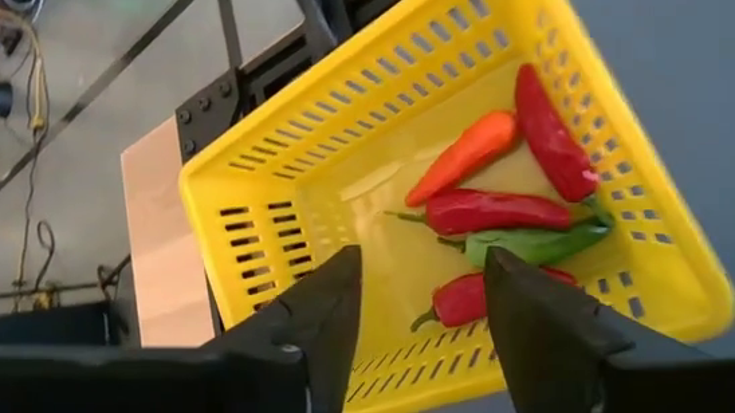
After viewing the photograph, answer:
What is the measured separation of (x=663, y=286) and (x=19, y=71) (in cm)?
357.9

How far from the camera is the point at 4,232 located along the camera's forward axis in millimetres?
2753

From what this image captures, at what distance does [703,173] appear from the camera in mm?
139

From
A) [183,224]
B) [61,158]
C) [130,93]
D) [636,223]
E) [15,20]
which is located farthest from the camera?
[15,20]

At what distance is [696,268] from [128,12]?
2.463m

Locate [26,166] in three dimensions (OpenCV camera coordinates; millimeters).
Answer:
(-2045, -239, 2635)

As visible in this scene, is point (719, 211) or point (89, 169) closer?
point (719, 211)

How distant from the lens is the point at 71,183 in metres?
2.298

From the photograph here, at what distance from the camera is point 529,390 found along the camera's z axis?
7.5 cm

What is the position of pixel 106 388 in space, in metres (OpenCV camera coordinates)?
(-0.021, 0.015, 0.036)

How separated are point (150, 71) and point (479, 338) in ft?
6.881

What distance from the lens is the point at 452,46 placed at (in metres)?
0.152

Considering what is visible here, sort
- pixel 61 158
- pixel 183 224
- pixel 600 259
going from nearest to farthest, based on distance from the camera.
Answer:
pixel 600 259, pixel 183 224, pixel 61 158

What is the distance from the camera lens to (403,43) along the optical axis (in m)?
0.145

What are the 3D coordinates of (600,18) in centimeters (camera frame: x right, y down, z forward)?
(8.8, -7.1, 15.8)

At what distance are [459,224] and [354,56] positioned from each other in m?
0.076

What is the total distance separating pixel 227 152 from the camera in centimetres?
17.6

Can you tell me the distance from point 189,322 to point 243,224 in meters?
0.144

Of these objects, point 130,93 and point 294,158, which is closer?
point 294,158

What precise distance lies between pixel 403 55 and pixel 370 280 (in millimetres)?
103

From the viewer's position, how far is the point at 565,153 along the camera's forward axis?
0.493ft

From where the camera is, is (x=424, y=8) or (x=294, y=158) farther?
(x=294, y=158)

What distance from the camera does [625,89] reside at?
153 mm
